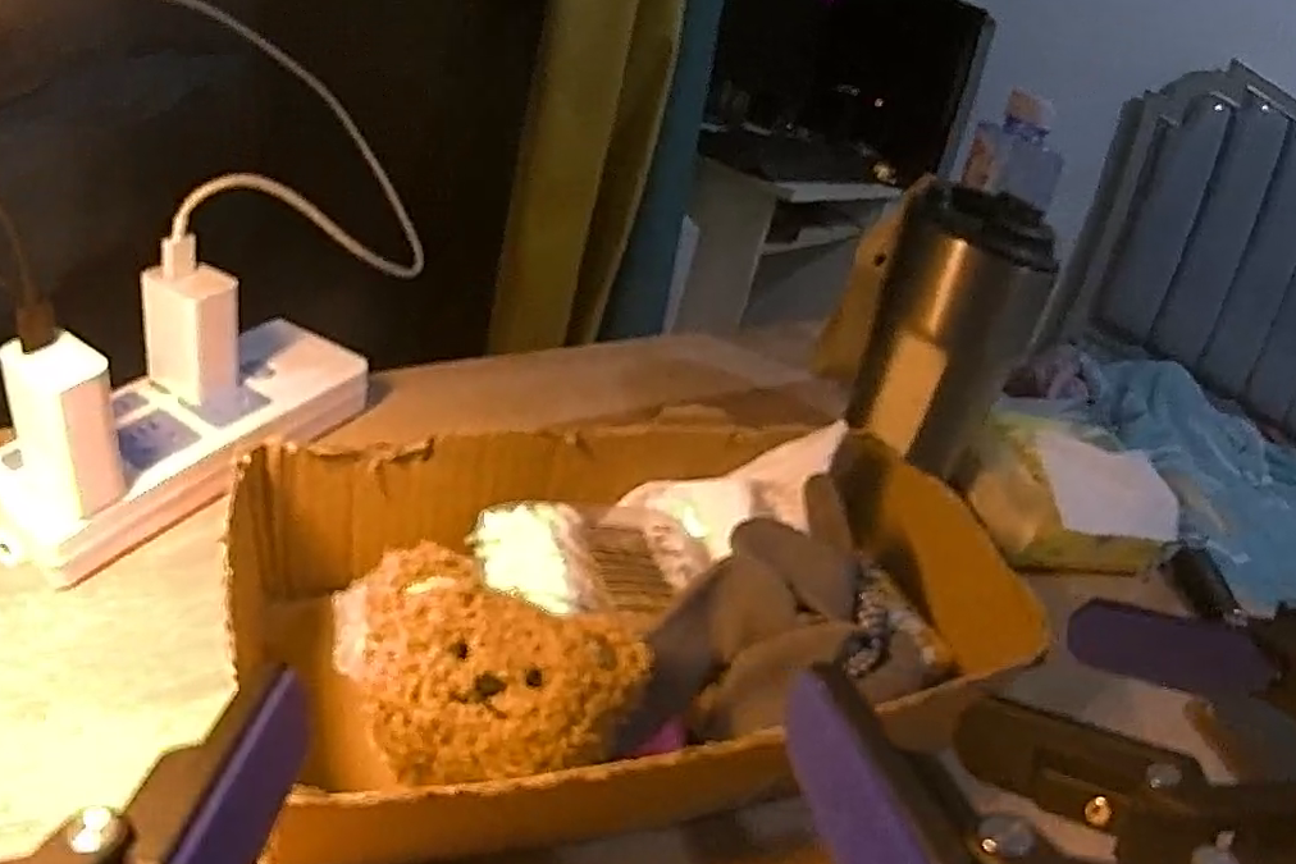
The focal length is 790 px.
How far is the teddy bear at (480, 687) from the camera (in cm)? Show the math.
Physical size: about 6.8 cm
Opposite edges: (358, 636), (612, 743)
Apparent size = sqrt((612 - 358)^2 + (743 - 636)^2) = 276 px
Depth = focal length * physical size / apparent size = 790 * 6.8 / 276 = 19.5 cm
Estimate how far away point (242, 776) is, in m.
0.089
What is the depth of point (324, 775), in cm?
22.2
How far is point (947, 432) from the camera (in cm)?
37.1
